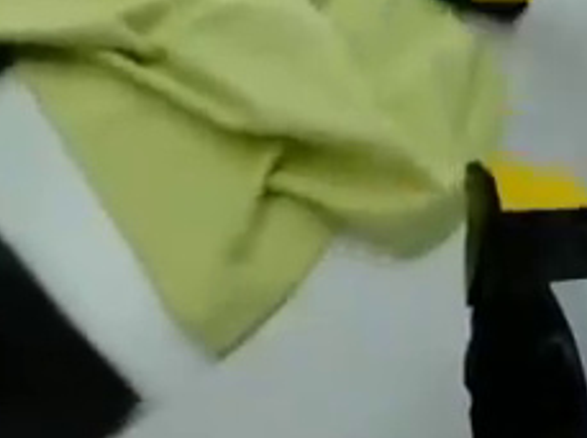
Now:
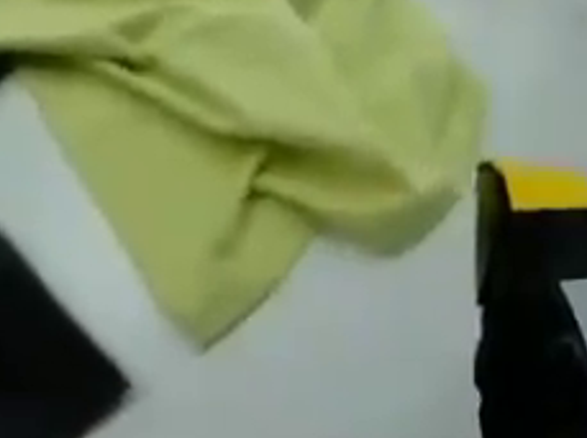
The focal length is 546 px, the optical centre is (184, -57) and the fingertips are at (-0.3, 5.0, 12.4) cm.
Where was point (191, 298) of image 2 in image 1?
[204, 305]
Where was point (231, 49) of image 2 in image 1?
[241, 39]
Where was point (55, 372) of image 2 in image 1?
[63, 377]
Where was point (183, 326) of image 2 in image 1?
[196, 334]
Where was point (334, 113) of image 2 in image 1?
[349, 106]
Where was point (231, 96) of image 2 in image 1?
[242, 88]
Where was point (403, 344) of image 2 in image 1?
[425, 349]
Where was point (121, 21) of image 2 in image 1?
[127, 11]
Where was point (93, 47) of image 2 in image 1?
[97, 38]
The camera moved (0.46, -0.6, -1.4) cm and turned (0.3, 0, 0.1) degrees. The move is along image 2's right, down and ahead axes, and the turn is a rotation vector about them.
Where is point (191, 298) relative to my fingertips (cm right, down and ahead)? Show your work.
In image 1: (204, 305)
Lens distortion: too large to triangulate
Depth by eye: about 19.5 cm
Right of the camera: about 0.3 cm
Down from the camera: about 15.0 cm
Offset = (right, down, depth) - fingertips = (0.3, 15.0, 19.5) - (-0.3, 5.0, 12.4) = (0.6, 10.0, 7.1) cm
Between the fingers? no
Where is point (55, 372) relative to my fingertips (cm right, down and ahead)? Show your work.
In image 1: (63, 377)
Lens distortion: too large to triangulate
Depth by eye: about 16.3 cm
Right of the camera: about -5.2 cm
Down from the camera: about 17.2 cm
Offset = (right, down, depth) - fingertips = (-5.2, 17.2, 16.3) - (-0.3, 5.0, 12.4) = (-4.9, 12.2, 3.9) cm
Between the fingers? no
